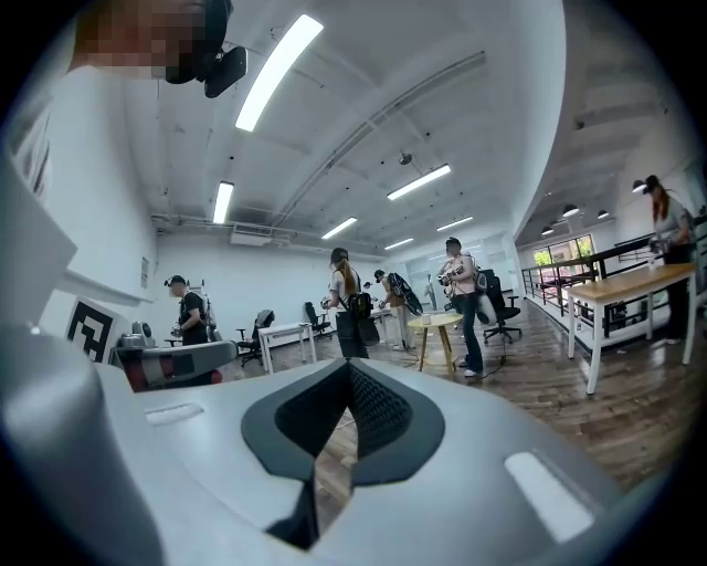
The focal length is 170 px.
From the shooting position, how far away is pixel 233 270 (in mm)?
3631

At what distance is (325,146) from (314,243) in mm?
3098

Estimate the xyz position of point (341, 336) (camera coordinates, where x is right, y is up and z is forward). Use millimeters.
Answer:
(-89, -581, 1598)

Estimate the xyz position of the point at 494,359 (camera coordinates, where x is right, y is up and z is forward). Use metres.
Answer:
(1.764, -1.008, 1.554)

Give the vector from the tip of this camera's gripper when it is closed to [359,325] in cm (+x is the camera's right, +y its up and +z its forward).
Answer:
(8.8, -39.4, 142.4)

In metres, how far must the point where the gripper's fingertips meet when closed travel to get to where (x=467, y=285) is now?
2.036

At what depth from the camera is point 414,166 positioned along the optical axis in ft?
9.760

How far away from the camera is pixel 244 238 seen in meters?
3.511

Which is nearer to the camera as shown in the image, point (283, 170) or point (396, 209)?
point (283, 170)

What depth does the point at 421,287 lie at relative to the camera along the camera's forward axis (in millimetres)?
5837

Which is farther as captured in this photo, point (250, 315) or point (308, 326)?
point (250, 315)

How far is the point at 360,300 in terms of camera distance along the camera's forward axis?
1.572 meters

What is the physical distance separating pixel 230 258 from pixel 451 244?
4.593 metres

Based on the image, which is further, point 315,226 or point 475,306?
point 315,226

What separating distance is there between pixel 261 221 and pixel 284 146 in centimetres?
240.0

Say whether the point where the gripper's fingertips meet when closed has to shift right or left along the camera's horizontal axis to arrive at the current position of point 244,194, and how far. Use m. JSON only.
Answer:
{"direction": "left", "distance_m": 2.116}

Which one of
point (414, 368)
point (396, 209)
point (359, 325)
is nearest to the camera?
point (359, 325)

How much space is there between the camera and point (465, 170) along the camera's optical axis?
3.086 metres

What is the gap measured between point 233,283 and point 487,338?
5.396 m

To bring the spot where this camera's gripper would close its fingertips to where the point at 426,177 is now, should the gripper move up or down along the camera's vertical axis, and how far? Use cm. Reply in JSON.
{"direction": "up", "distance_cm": 168.9}

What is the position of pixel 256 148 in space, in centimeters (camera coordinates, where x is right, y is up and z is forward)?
(-139.6, 192.2, 191.2)

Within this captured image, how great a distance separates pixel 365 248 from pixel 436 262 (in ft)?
8.902

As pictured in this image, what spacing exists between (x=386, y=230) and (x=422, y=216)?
144.8cm

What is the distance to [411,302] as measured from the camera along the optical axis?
267.7 centimetres

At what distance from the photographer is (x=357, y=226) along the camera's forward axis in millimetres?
5545

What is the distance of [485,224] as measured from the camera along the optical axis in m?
4.397

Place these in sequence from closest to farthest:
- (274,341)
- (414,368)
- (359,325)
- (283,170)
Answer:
1. (359,325)
2. (414,368)
3. (283,170)
4. (274,341)
